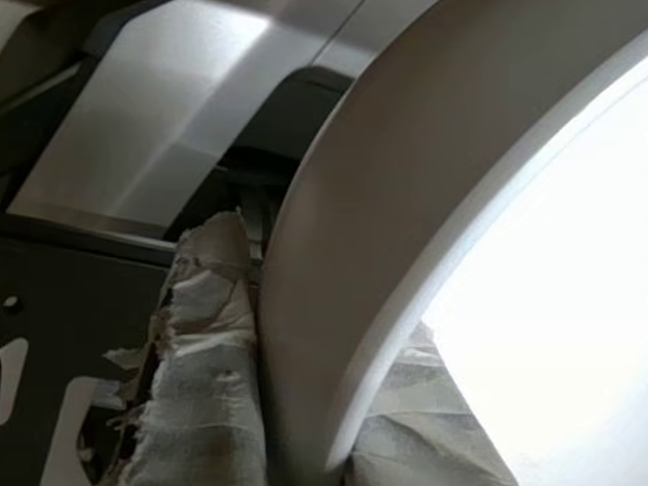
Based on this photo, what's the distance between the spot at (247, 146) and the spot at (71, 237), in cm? 23.9cm
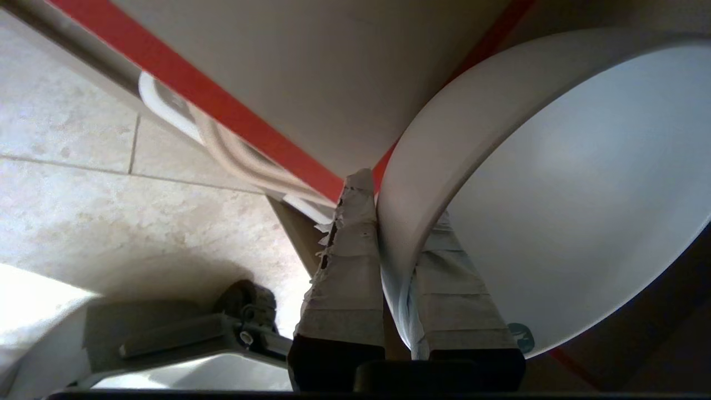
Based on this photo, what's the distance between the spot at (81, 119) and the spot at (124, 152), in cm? 6.6cm
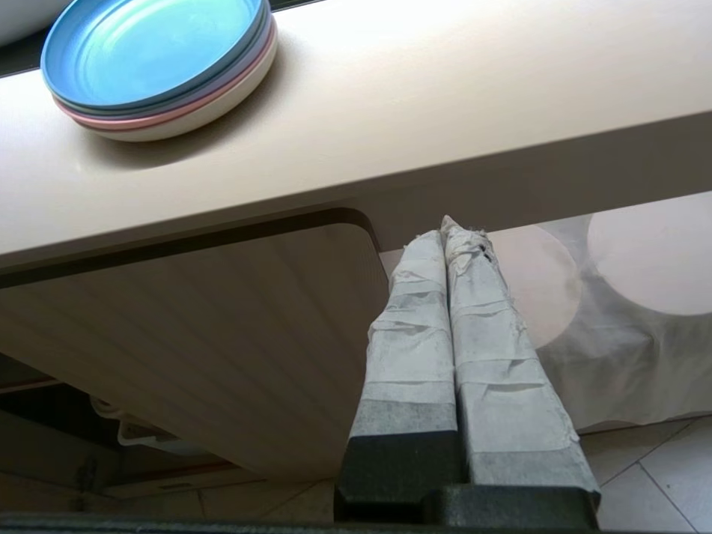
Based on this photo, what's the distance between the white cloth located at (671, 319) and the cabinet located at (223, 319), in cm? 59.1cm
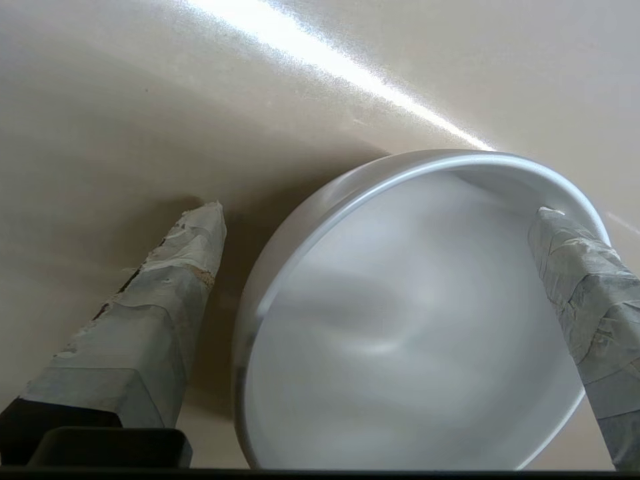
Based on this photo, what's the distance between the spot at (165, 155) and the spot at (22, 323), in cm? 6.3cm
